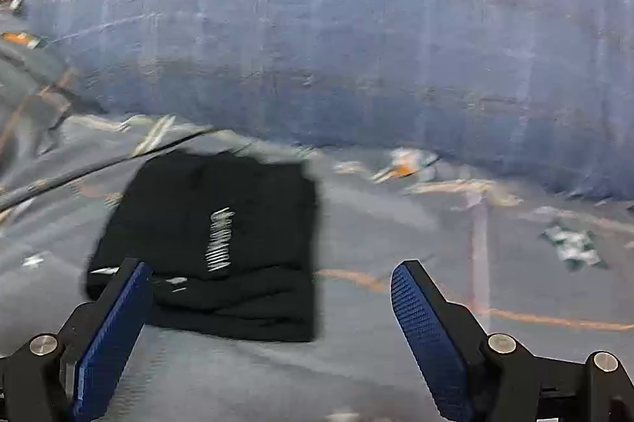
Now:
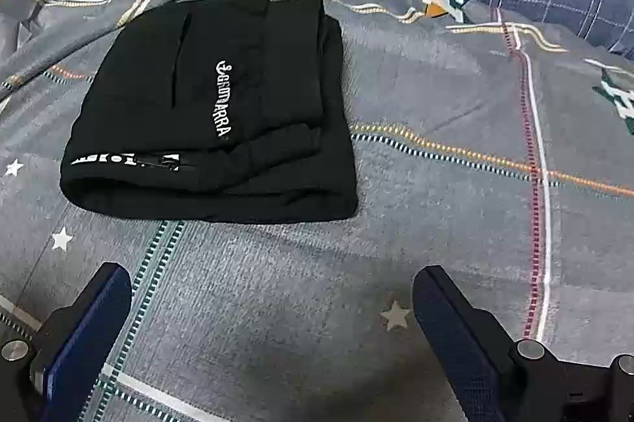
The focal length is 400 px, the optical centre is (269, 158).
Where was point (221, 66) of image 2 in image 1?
[224, 213]
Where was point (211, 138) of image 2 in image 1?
[210, 270]
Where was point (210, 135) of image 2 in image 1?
[210, 267]
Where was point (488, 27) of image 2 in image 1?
[450, 186]
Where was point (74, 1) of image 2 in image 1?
[94, 120]
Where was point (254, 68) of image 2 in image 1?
[249, 218]
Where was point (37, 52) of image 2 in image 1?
[60, 162]
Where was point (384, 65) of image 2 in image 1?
[353, 222]
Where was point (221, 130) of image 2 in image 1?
[219, 265]
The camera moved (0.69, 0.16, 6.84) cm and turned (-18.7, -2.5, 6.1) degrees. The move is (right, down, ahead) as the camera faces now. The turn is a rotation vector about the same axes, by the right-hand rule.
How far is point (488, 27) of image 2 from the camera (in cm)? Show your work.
Same point in image 1: (450, 186)
Lens distortion: too large to triangulate
Estimated depth: about 36.8 cm
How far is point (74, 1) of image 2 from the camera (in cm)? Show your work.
Same point in image 1: (94, 120)
Lens distortion: too large to triangulate
Estimated depth: about 44.8 cm
